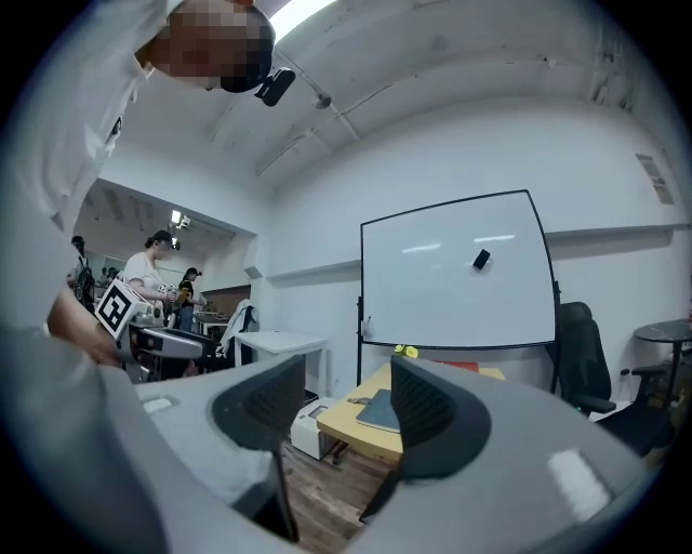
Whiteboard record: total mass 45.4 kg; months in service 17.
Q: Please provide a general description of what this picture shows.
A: The picture shows a gripper's two dark jaws in front of a yellowish table, with a whiteboard and an office chair beyond, a person close by on the left, and other people in the background.
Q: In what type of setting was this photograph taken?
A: The photograph was taken indoors, in a white-walled room resembling a workshop or office.
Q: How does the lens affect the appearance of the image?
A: The wide-angle lens bends straight lines and leaves dark, rounded corners around the view.
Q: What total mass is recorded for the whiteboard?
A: The recorded total mass of the whiteboard is 45.4 kg.
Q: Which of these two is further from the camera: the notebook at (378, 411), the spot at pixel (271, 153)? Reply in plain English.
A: Comparing how far the notebook at (378, 411) and the spot at pixel (271, 153) are from the camera, the farther is the spot at pixel (271, 153).
